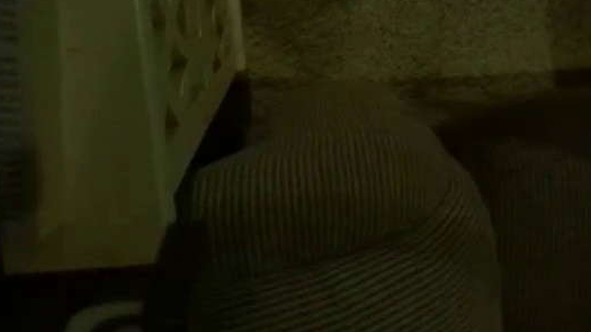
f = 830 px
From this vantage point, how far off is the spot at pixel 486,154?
about 27.8 inches

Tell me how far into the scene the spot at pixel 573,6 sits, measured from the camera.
about 40.2 inches

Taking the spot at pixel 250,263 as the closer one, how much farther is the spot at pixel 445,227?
about 3.3 inches

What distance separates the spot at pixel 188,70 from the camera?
about 21.3 inches

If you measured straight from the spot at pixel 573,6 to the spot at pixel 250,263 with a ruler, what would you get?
about 28.0 inches

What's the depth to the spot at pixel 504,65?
about 41.0 inches

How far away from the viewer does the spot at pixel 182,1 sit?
about 21.7 inches

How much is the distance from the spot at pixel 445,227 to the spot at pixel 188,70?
about 7.8 inches

